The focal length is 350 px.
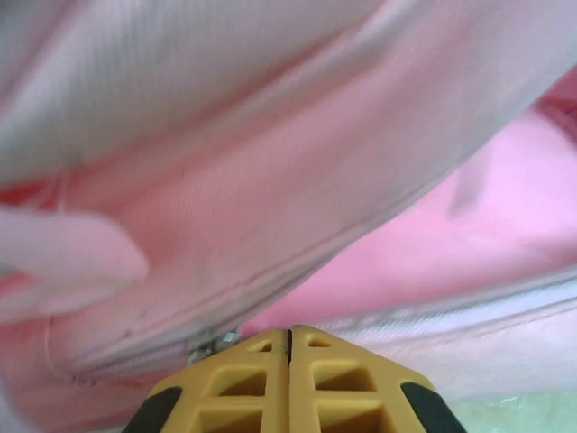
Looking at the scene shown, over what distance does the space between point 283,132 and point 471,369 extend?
110 millimetres

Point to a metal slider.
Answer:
[219, 343]

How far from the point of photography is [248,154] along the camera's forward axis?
0.311ft

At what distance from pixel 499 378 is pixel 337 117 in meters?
0.120

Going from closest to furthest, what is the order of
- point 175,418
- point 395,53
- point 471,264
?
point 175,418, point 395,53, point 471,264

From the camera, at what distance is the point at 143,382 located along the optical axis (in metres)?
0.109

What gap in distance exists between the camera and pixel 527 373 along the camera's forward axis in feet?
0.443

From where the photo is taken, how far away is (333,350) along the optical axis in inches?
2.99

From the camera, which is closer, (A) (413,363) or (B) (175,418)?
(B) (175,418)

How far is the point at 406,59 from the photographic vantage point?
87mm

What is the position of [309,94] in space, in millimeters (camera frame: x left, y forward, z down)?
(-6, 91, -31)

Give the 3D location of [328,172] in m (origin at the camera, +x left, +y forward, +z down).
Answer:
(-0.012, 0.093, -0.011)

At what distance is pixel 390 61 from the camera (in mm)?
87

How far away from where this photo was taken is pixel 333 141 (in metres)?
0.092

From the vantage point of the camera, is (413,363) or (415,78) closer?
(415,78)

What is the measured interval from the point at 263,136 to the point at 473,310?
92mm

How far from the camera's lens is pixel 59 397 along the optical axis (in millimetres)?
111

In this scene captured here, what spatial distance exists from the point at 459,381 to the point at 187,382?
11.0 cm
